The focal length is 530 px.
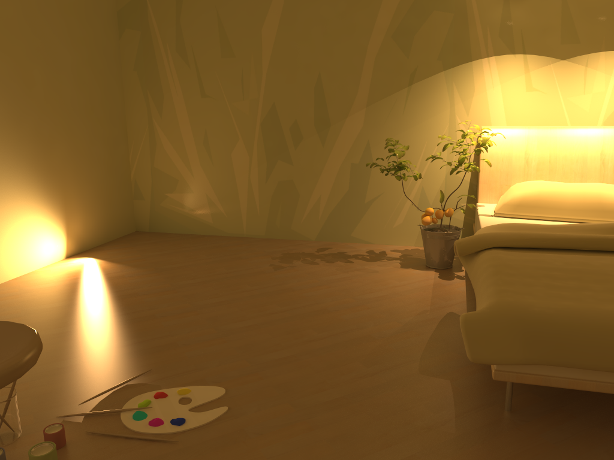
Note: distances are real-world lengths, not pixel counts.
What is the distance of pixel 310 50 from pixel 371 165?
1.08 meters

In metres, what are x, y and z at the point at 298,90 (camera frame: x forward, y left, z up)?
(4.00, 0.07, 1.05)

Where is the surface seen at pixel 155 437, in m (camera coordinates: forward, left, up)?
(1.71, 0.49, -0.67)

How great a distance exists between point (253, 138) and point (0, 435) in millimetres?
2909

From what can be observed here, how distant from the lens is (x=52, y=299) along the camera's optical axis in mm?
2981

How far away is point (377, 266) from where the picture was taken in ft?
11.5

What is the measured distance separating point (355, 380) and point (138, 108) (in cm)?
322

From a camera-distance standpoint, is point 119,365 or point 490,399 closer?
point 490,399

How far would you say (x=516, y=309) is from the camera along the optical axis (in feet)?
5.35

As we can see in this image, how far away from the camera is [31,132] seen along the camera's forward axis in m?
3.45

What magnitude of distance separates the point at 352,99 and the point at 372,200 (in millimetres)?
769

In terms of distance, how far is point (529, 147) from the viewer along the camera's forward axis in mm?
3545

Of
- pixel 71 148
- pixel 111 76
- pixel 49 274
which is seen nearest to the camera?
pixel 49 274

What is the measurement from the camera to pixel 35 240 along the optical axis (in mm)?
3526

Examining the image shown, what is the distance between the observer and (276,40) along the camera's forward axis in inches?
156

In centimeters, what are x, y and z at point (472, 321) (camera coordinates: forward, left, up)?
(167, -52, -29)

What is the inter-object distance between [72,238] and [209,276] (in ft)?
4.03

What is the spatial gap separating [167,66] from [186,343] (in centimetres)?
264

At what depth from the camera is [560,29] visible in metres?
3.45

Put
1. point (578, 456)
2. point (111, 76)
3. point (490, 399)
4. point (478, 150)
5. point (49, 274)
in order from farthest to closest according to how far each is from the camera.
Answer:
point (111, 76) > point (49, 274) > point (478, 150) > point (490, 399) > point (578, 456)

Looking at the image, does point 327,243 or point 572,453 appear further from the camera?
point 327,243

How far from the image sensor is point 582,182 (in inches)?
136

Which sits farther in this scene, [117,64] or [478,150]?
[117,64]
